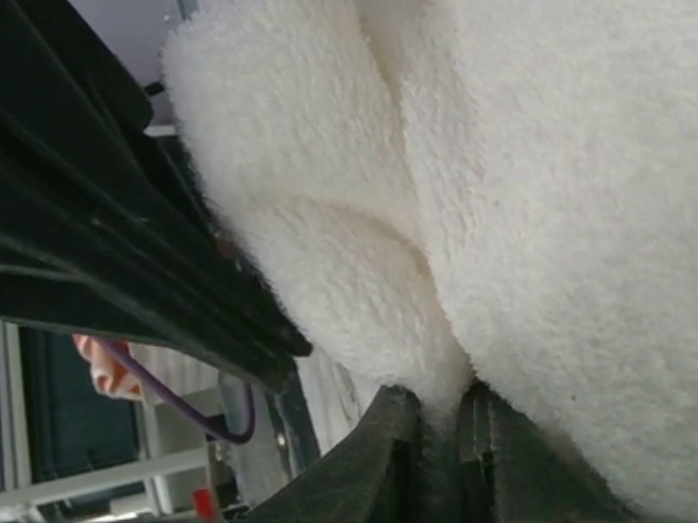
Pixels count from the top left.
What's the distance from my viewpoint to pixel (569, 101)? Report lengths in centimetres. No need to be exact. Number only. 10
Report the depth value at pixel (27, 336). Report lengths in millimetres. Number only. 2374
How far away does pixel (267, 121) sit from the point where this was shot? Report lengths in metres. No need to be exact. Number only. 0.13
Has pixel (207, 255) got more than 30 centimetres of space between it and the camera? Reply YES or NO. NO
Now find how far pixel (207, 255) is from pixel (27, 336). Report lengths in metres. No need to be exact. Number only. 2.41
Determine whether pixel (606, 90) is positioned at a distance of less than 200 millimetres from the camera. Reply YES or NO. YES
